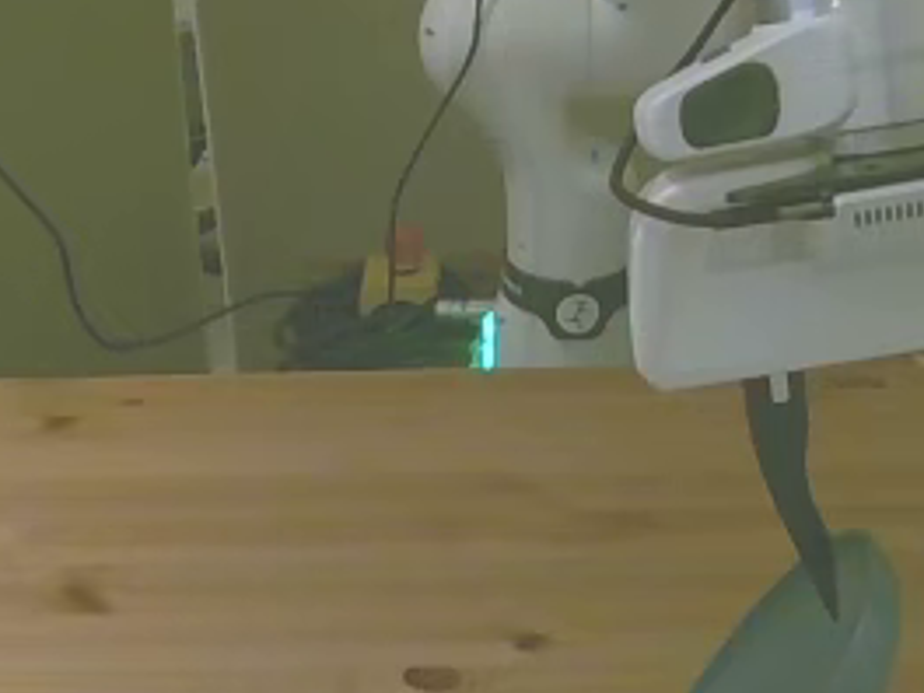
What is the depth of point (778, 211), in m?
0.453
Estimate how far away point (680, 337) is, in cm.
46.7
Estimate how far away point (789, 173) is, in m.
0.436
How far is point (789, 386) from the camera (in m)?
0.475
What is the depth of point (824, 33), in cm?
41.3
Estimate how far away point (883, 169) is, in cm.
43.1
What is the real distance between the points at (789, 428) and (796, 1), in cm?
14.5
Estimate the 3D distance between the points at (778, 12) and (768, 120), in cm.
3.4
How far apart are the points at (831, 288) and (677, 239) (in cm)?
5.4
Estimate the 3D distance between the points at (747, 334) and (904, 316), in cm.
5.1
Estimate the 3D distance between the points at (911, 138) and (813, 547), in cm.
14.8
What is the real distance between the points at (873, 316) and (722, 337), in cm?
5.0
